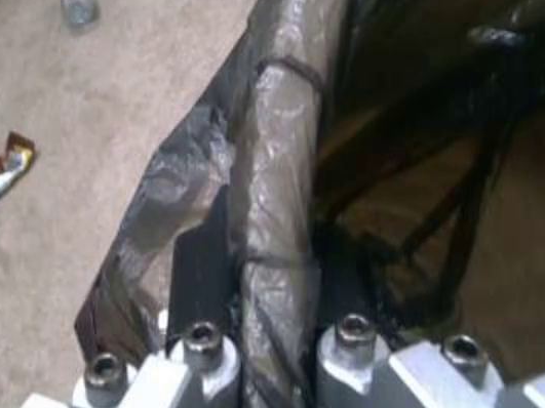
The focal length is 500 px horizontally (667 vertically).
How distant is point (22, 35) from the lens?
3.090 ft

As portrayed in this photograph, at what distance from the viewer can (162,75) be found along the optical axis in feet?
2.695

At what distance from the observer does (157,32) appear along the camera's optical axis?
90.0 centimetres

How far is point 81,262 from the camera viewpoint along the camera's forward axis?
1.981 feet

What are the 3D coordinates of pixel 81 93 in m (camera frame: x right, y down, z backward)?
(-0.320, -0.138, -0.815)

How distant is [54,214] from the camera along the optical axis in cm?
65.6

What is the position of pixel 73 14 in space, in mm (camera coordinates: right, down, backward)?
(-379, -270, -922)

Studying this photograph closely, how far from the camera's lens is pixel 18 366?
20.66 inches

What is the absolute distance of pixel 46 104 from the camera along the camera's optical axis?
80.3cm

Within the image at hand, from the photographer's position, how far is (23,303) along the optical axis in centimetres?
57.4

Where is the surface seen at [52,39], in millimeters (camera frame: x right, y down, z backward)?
(-420, -236, -921)

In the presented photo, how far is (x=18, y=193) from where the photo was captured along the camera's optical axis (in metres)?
0.685
